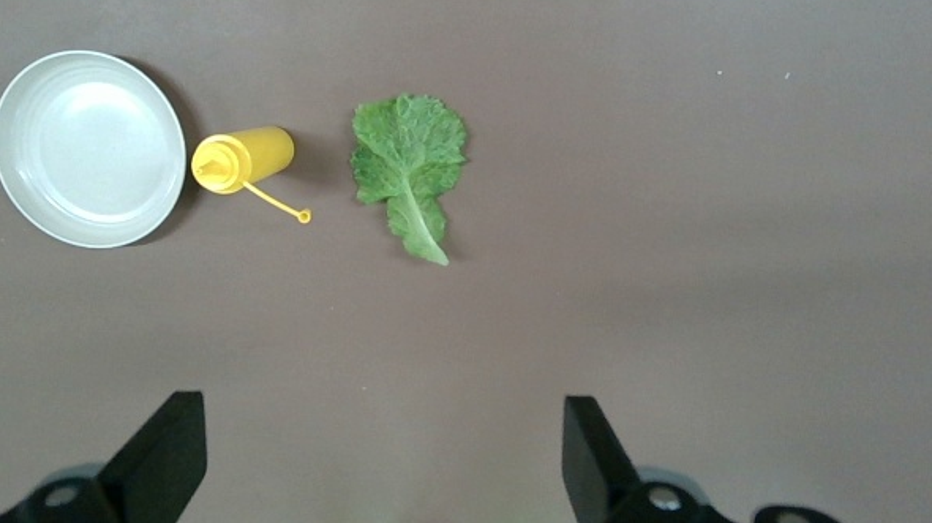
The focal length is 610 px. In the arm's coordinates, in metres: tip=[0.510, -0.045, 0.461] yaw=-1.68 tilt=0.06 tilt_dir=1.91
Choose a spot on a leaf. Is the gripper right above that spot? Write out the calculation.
Leaf: pixel (406, 160)
Going straight down, the gripper lands at: (440, 182)
Error right in the image: about -0.032 m
Error up in the image: about 0.025 m
Image right, in the arm's axes = (cos(yaw), sin(yaw)) = (cos(-1.68), sin(-1.68)) = (-0.109, -0.994)
Image up, in the arm's axes = (-sin(yaw), cos(yaw)) = (0.994, -0.109)
Move = error right * image right + error up * image up = -0.032 * (-0.109, -0.994) + 0.025 * (0.994, -0.109) = (0.028, 0.029) m
New position = tip + move = (0.510, -0.045) + (0.028, 0.029) = (0.538, -0.016) m
Length of the move = sqrt(0.028^2 + 0.029^2) = 0.040 m
Lined up (within 0.02 m)? 0.040 >= 0.02, so no
